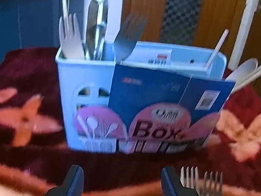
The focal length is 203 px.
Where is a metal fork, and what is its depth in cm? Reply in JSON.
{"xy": [128, 37], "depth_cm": 21.3}
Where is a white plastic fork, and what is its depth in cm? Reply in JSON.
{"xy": [70, 37], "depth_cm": 19.3}
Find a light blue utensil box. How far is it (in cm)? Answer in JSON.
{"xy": [92, 100], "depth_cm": 19.2}
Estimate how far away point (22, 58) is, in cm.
41.3
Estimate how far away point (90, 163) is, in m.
0.22
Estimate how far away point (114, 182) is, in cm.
20.0
